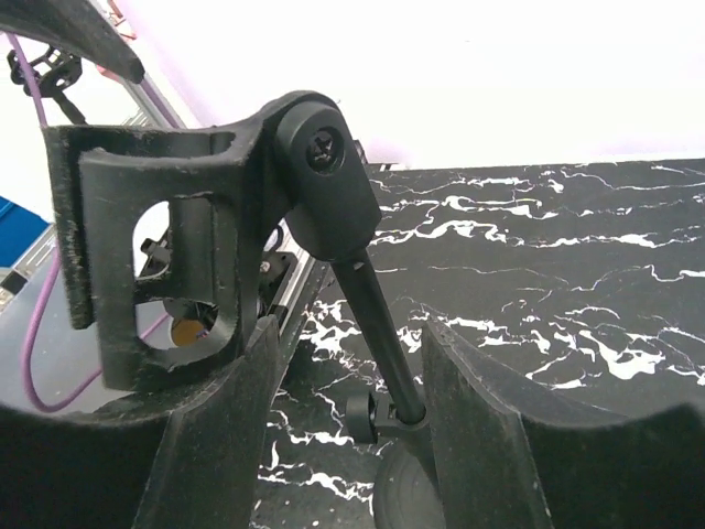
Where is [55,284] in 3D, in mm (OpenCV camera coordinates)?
(-455, 24, 654)

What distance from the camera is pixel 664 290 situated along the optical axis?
35.4 centimetres

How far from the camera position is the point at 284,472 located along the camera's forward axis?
0.361 meters

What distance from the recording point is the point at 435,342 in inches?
4.70

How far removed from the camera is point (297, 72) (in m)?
0.563

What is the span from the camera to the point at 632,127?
0.472 m

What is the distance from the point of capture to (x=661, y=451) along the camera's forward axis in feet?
0.125

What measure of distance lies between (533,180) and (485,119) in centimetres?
10.4

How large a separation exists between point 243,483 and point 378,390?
0.288 metres

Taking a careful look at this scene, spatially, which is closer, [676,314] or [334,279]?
[676,314]

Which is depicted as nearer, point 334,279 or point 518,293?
point 518,293

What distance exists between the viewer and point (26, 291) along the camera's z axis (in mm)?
675

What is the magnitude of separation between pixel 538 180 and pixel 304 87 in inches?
12.75

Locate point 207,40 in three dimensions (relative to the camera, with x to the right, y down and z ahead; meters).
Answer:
(-0.195, -0.307, 0.574)

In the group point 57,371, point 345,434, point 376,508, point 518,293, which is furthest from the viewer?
point 57,371

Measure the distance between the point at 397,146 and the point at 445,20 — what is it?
0.590ft

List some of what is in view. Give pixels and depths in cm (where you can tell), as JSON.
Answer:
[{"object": "black pole", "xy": [380, 342], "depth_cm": 15.8}, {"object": "black clip", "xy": [205, 149]}]

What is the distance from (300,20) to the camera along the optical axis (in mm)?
504
